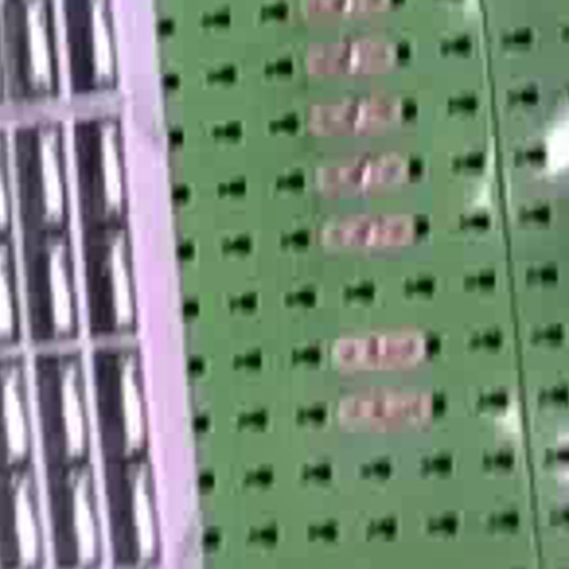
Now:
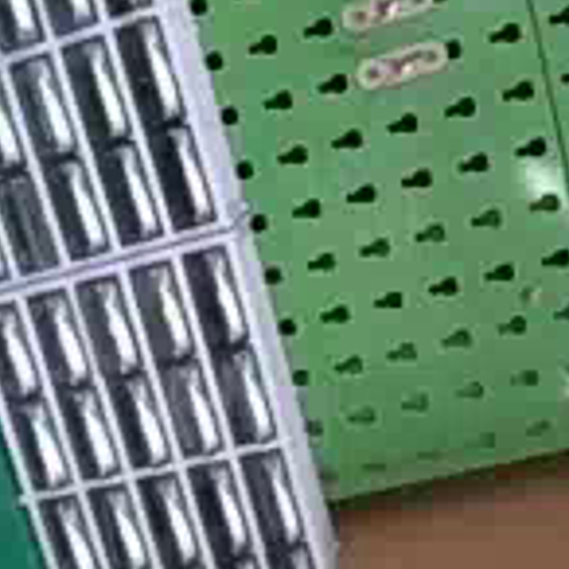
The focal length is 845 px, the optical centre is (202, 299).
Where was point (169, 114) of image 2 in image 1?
[131, 448]
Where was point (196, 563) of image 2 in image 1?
out of view
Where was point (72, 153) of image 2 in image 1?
[23, 464]
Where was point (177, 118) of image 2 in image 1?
[138, 453]
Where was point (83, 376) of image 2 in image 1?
out of view
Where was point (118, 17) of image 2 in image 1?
[101, 339]
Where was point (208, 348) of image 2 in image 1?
out of view
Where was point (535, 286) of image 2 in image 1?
out of view
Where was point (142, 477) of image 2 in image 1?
out of view
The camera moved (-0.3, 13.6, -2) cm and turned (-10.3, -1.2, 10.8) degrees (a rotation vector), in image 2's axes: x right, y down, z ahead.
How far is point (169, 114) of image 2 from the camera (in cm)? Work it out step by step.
Same point in image 1: (131, 448)
Lens distortion: small
Corrected for the turn = (131, 448) rotated by (10.3, 1.2, -10.8) degrees = (164, 304)
Parallax in y = 304 − 114 = 190 px
Pixels from centre = 304 − 299 = 5 px
Depth = (focal length × move down − pixels from centre × move ahead) ÷ parallax = (845 × 13.6 − 5 × (-2)) ÷ 190 = (11492 − (-10)) ÷ 190 = 11502 ÷ 190 = 60.5 cm
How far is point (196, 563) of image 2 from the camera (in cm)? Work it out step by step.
Same point in image 1: out of view, so can't triangulate
Depth ≈ 67.1 cm
